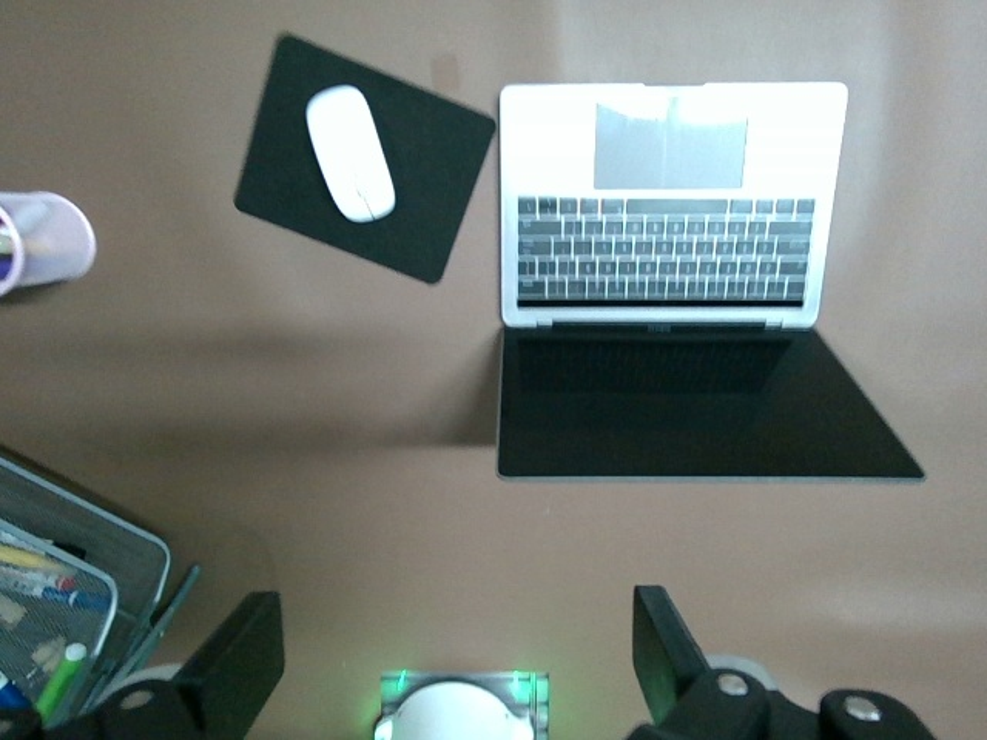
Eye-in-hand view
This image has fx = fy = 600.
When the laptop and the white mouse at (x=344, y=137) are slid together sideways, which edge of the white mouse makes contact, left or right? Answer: right
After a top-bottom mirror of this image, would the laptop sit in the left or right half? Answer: right
